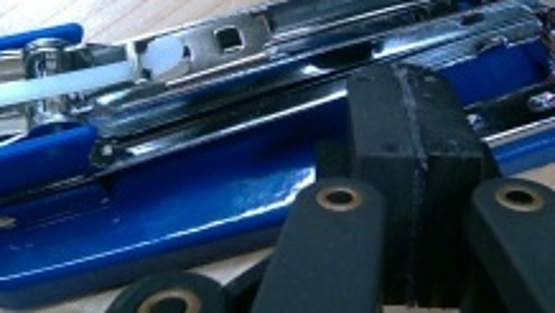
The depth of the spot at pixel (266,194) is 10.9 cm.
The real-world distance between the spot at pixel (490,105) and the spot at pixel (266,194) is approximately 4.9 cm.
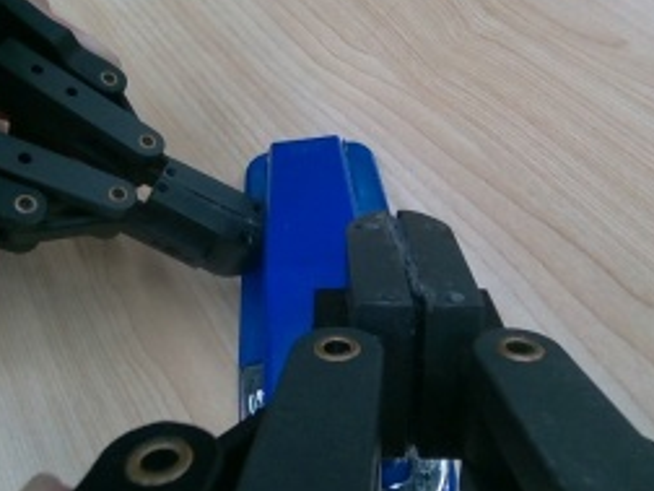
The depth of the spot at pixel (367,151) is 20.9 cm.
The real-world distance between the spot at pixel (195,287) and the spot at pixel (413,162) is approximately 9.4 cm.
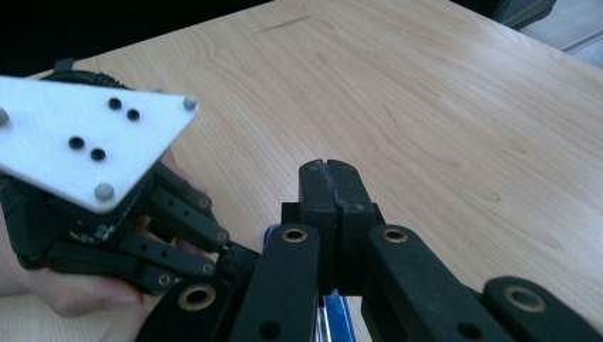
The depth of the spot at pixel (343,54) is 38.1 cm.
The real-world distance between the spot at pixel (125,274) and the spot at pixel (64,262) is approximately 2.5 cm.
